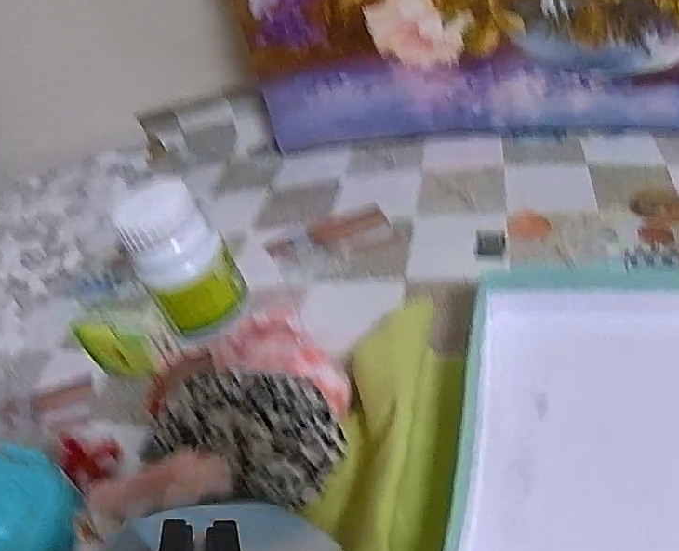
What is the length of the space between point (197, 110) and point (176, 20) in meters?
0.110

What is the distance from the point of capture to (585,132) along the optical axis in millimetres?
436

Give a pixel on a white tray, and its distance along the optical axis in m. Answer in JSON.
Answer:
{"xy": [673, 484], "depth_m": 0.215}

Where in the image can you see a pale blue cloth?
(273,549)

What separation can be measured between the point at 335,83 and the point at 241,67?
16.8 cm

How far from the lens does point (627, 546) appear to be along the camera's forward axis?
7.94 inches

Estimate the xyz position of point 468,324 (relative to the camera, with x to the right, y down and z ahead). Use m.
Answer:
(0.074, 0.026, 0.321)

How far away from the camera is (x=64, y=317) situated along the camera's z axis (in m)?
0.437

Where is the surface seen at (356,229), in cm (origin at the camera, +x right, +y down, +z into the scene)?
(1.3, -3.4, 41.4)

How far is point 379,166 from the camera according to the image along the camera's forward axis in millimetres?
468

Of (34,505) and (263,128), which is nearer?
(34,505)

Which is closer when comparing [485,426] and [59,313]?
[485,426]

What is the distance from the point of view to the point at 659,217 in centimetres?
34.3

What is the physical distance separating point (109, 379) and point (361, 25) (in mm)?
348

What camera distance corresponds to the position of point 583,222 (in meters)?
0.358

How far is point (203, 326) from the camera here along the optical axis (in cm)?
34.9

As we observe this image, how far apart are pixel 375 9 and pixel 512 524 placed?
0.391 metres

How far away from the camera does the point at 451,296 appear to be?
339mm
